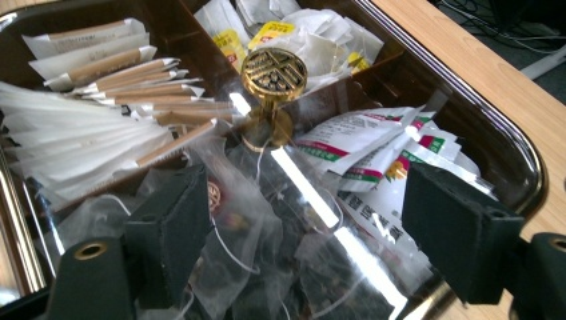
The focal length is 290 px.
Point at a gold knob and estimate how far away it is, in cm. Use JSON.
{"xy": [274, 70], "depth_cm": 14.1}
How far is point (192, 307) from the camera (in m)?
0.114
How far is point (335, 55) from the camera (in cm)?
20.9
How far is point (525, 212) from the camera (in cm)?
15.1
